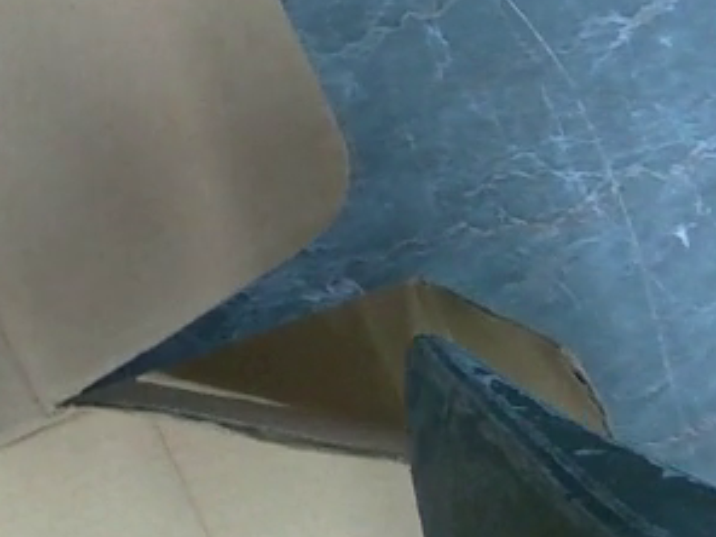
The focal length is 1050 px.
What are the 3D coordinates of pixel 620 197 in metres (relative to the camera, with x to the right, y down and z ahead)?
(0.058, -0.017, 0.252)

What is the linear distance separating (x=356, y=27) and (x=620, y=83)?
0.202 feet

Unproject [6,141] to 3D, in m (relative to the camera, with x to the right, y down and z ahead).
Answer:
(-0.070, -0.025, 0.199)

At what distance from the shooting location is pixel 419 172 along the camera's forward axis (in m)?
0.24

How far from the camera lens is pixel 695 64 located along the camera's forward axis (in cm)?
25.2

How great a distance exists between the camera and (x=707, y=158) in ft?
0.84

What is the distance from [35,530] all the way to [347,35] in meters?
0.13

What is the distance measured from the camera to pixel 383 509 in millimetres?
247

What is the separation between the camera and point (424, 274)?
244 millimetres

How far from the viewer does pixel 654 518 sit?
0.09 meters

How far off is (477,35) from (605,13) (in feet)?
0.10

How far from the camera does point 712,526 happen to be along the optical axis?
0.295ft

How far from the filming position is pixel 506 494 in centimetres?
11.3

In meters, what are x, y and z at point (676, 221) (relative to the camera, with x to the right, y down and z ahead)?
(0.071, -0.011, 0.257)

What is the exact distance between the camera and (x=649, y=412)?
0.26 m
